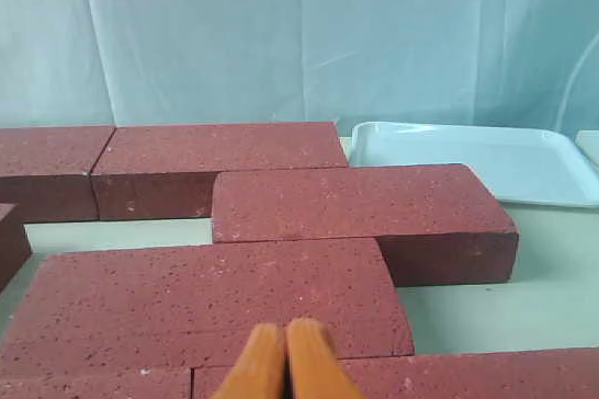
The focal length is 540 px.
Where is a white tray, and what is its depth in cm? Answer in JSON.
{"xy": [530, 166], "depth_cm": 62.1}
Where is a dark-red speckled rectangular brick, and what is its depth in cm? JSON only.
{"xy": [33, 168], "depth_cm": 50.7}
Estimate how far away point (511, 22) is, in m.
0.669
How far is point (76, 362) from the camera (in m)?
0.297
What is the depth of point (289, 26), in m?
0.670
